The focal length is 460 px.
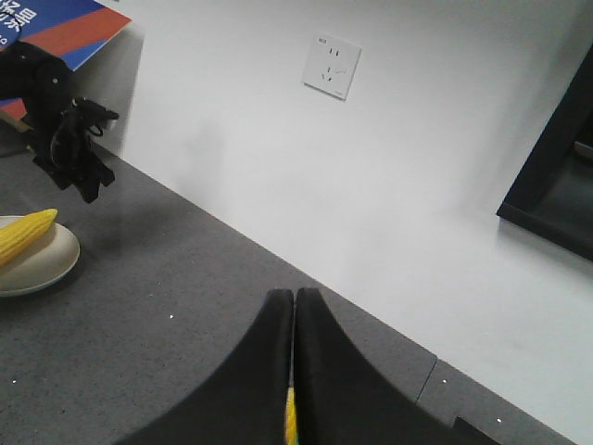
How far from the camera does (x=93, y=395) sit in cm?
58.0

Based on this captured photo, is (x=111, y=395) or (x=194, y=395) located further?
(x=111, y=395)

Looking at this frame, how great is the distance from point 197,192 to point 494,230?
604 mm

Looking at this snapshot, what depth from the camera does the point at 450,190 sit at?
0.71 metres

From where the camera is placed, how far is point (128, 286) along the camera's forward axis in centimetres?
75.5

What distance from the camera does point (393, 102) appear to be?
0.72 meters

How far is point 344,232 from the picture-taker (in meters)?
0.84

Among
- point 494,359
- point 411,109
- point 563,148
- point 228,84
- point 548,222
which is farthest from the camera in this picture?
point 228,84

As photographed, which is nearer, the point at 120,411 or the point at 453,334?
the point at 120,411

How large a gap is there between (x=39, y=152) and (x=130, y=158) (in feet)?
1.53

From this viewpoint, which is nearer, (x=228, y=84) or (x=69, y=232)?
(x=69, y=232)

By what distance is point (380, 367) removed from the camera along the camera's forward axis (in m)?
0.76

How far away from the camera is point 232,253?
90.4 centimetres

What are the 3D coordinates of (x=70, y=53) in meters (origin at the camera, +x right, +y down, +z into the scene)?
(-0.440, -0.297, 0.880)

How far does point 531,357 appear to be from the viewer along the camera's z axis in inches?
28.70

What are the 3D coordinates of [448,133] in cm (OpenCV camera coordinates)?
(22.0, -11.2, 68.7)

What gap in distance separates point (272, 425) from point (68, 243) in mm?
808

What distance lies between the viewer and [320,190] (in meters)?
0.84

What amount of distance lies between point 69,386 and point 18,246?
0.792 feet

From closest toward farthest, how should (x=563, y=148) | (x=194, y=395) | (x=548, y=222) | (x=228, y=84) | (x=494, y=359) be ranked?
(x=194, y=395) → (x=563, y=148) → (x=548, y=222) → (x=494, y=359) → (x=228, y=84)

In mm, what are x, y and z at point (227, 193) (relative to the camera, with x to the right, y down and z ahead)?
(-154, -32, 959)

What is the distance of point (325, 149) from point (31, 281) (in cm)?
51.2

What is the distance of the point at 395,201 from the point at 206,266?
1.190 feet
